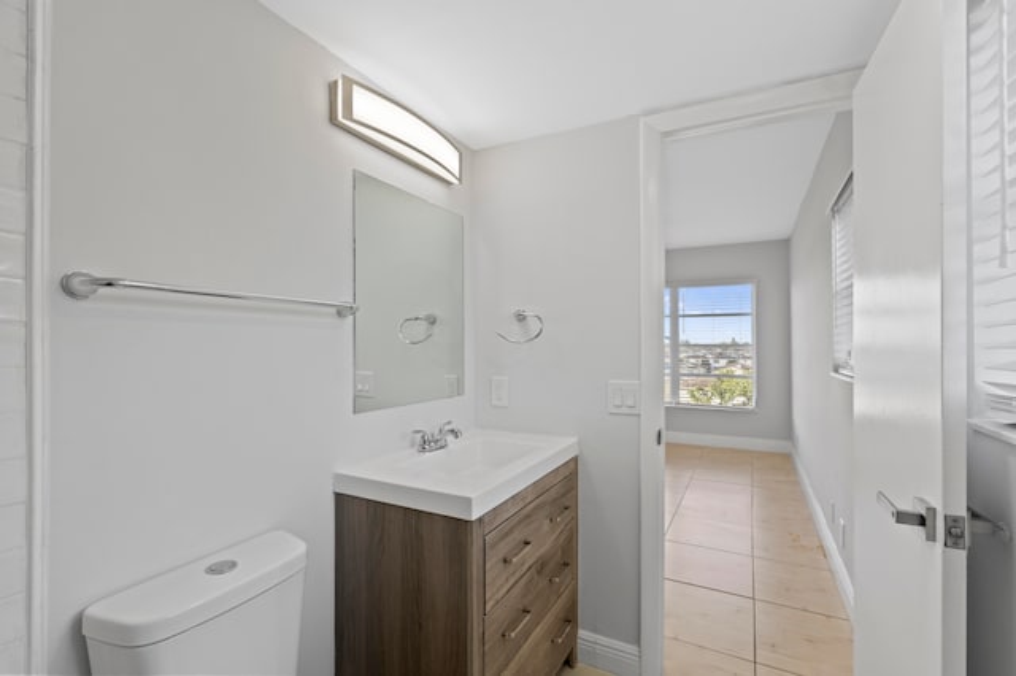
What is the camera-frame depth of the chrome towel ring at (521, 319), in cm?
210.9
